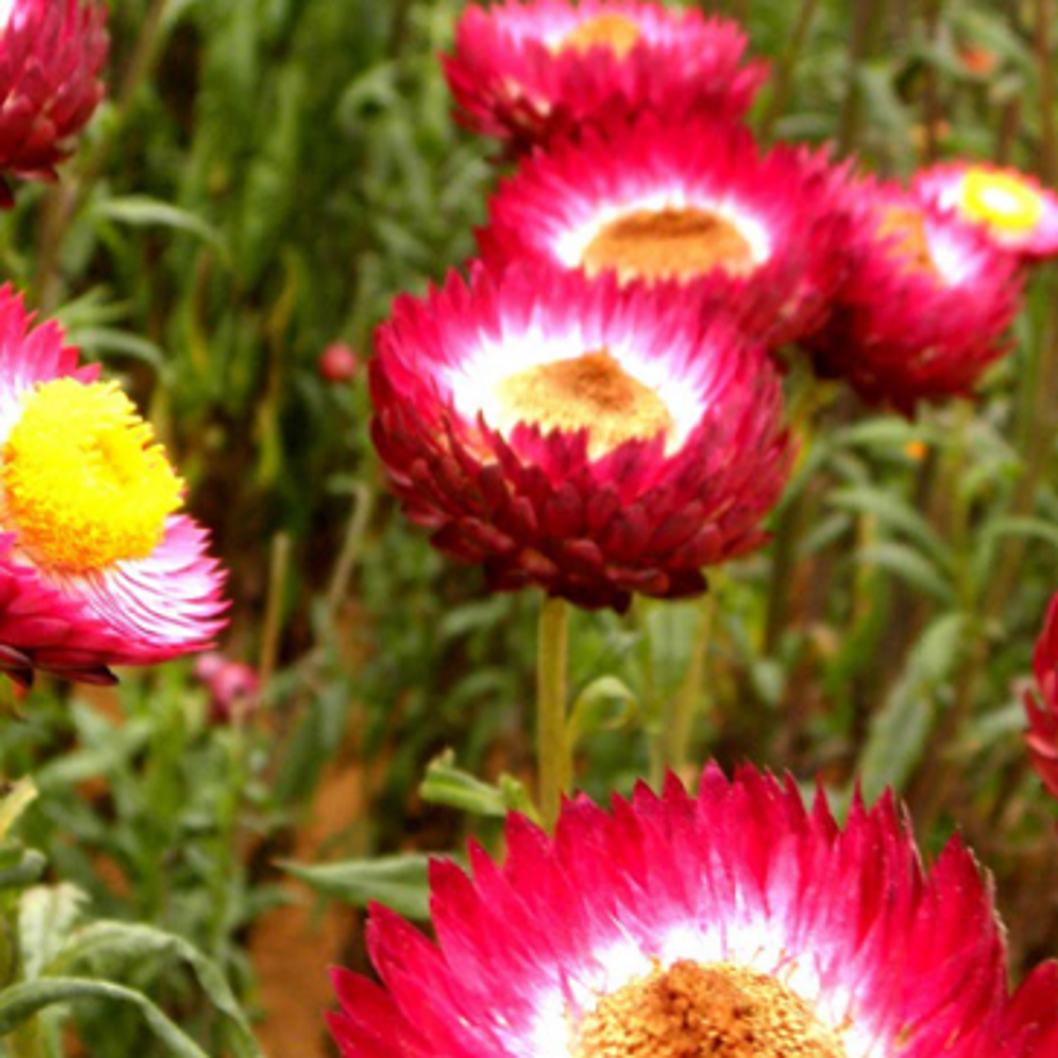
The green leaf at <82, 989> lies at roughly 21 cm from the camera.
